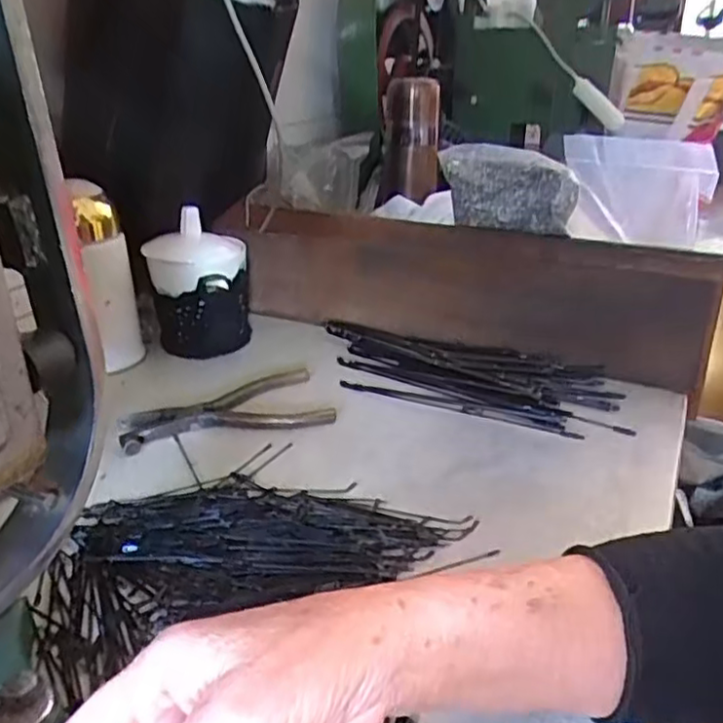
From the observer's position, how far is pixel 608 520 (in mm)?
417

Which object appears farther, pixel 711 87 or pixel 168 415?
pixel 711 87

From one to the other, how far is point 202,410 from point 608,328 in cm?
35.3

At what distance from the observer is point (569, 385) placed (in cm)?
55.1

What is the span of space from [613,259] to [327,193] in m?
0.438

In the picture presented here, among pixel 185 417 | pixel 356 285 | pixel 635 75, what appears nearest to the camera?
pixel 185 417

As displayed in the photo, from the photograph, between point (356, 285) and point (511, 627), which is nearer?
point (511, 627)

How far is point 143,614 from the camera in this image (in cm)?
34.2

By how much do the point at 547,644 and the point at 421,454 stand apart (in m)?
0.230

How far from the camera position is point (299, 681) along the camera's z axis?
0.687ft

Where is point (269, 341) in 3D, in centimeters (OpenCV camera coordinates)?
(-9.1, -2.0, 65.7)

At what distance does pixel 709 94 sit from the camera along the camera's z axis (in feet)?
3.627

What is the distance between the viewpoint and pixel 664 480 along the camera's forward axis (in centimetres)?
45.2

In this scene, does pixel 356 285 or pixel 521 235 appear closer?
pixel 521 235

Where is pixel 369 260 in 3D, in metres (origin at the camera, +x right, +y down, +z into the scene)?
(0.008, -0.095, 0.627)

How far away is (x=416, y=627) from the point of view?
235 millimetres

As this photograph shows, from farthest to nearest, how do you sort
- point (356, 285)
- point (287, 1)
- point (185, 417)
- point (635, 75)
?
1. point (635, 75)
2. point (356, 285)
3. point (287, 1)
4. point (185, 417)

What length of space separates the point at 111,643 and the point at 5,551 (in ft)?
0.353

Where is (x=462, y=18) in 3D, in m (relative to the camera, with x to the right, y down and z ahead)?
(0.129, -0.439, 0.851)

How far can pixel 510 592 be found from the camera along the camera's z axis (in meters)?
0.257

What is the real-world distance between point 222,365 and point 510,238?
0.938 ft

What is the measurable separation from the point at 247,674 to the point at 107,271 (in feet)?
1.427

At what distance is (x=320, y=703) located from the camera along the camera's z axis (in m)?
0.209
